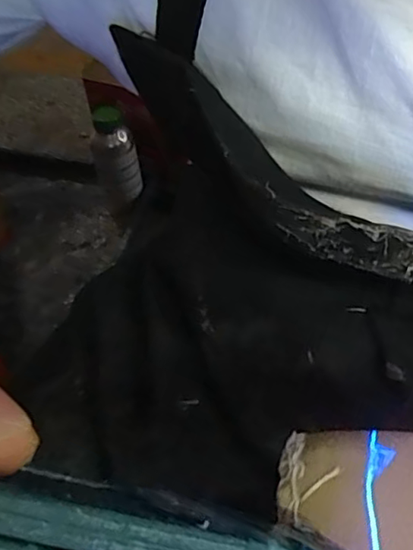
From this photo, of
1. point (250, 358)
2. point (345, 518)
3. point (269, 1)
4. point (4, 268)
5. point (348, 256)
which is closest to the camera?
point (345, 518)

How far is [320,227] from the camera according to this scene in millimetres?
208

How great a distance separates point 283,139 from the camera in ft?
0.77

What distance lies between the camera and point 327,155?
8.92 inches

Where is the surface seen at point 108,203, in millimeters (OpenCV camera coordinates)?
(-184, -136, 1110)

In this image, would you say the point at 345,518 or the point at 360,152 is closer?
the point at 345,518

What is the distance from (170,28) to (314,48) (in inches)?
2.27

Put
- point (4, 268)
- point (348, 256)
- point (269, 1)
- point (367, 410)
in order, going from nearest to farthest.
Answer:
point (269, 1)
point (348, 256)
point (367, 410)
point (4, 268)

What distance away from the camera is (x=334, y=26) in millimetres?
189

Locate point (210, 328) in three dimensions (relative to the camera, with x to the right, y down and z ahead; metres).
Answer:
(0.003, 0.034, 0.377)

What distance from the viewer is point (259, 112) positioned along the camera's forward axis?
0.747ft

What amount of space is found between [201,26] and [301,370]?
188mm

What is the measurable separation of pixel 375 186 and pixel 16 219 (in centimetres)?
101.9

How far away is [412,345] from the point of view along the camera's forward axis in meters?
0.30

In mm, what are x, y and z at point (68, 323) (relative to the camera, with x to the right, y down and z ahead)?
(-101, 35, 441)

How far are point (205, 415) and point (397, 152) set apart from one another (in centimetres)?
21.5

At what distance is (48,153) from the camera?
1417 millimetres

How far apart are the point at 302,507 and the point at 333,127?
138 mm

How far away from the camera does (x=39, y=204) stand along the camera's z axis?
1.18 meters

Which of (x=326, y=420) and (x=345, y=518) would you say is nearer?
(x=345, y=518)

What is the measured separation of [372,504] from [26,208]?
1121 mm

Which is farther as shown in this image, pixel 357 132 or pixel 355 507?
pixel 357 132

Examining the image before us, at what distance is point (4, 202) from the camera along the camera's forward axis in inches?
44.00
